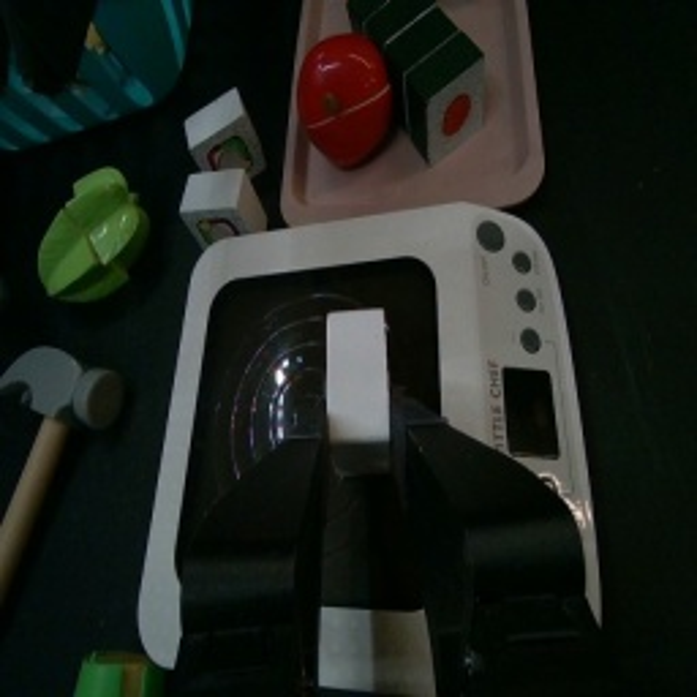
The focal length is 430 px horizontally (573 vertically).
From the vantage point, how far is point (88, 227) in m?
0.252

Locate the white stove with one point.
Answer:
(502, 412)

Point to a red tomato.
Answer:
(344, 91)

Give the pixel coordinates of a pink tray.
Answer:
[518,167]
